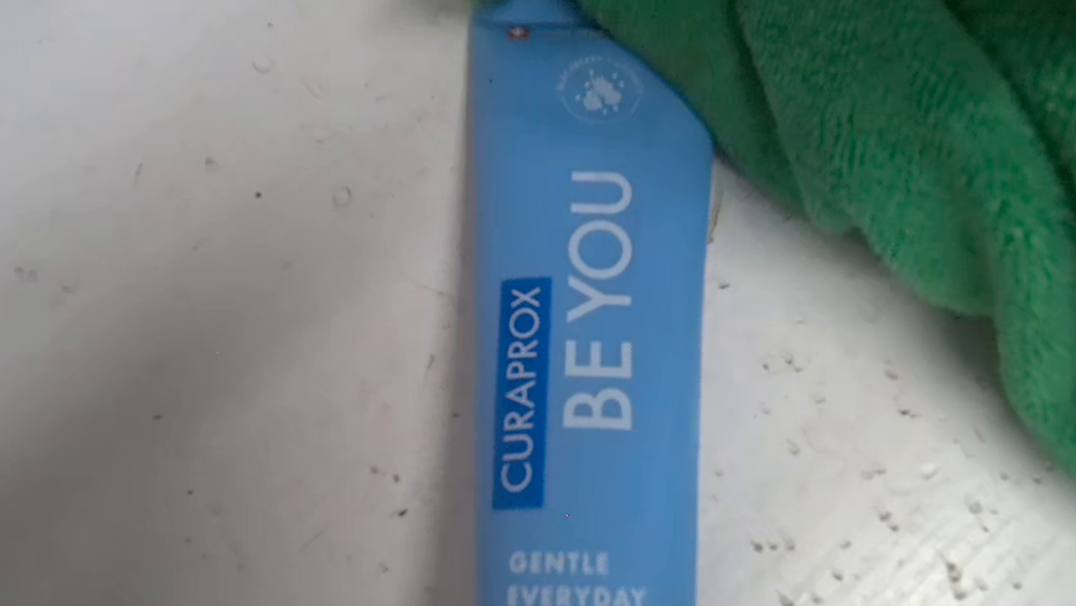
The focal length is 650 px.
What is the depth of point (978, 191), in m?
0.084
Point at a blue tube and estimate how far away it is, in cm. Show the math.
Position in the image: (594, 150)
Opposite edges: (483, 478), (696, 476)
Size in the image = sqrt((696 - 483)^2 + (478 - 476)^2) = 213 px
Actual size ≈ 3.1 cm
Distance = focal length * actual size / size in the image = 650 * 3.1 / 213 = 9.5 cm
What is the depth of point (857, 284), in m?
0.110
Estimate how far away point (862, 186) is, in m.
0.090
